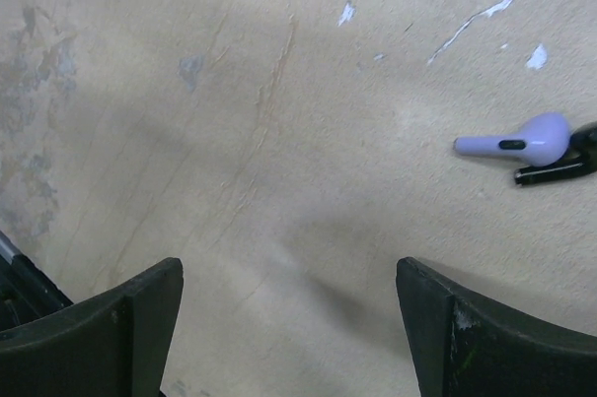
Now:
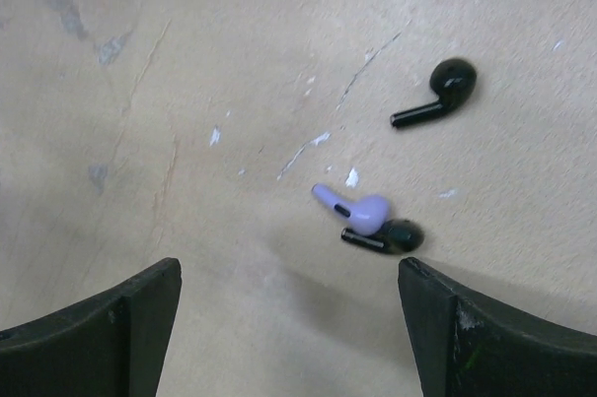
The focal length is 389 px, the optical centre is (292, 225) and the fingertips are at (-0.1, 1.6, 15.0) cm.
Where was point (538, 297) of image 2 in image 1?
out of view
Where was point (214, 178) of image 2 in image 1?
[341, 66]
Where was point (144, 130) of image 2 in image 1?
[253, 12]
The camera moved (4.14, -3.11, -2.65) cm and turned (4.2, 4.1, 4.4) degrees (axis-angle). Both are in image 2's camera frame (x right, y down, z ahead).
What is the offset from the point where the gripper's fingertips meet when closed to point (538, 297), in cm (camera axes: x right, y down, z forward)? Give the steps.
Match in image 1: out of view, so can't triangulate
Depth by eye ≈ 13.4 cm
Right of the camera = (x - centre x) * depth / focal length = (538 - 292) * 13.4 / 389 = 8.5 cm
Down from the camera = (y - centre y) * depth / focal length = (297 - 225) * 13.4 / 389 = 2.5 cm
Offset = (right, down, depth) - fingertips = (8.5, 2.5, 13.4) - (-0.1, 1.6, 15.0) = (8.6, 0.9, -1.6) cm
If I closed now, would that point be between the fingertips? no
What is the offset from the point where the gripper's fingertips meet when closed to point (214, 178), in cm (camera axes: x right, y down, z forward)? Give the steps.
Match in image 1: (341, 66)
Lens distortion: small
Corrected for the turn = (341, 66) rotated by (-4.2, -4.1, -4.4) degrees = (301, 97)
Shift in x = 301 - 214 = 87 px
Pixels from centre = 301 - 292 = 9 px
Depth = (focal length * move right - pixels from centre * move ahead) / shift = (389 * 4.14 - 9 * (-2.65)) / 87 = (1610.46 - (-23.85)) / 87 = 1634.31 / 87 = 18.8 cm
Right of the camera = (x - centre x) * depth / focal length = (214 - 292) * 18.8 / 389 = -3.8 cm
Down from the camera = (y - centre y) * depth / focal length = (178 - 225) * 18.8 / 389 = -2.3 cm
Offset = (right, down, depth) - fingertips = (-3.8, -2.3, 18.8) - (-0.1, 1.6, 15.0) = (-3.7, -3.9, 3.8) cm
If I closed now, would that point be between the fingertips? no
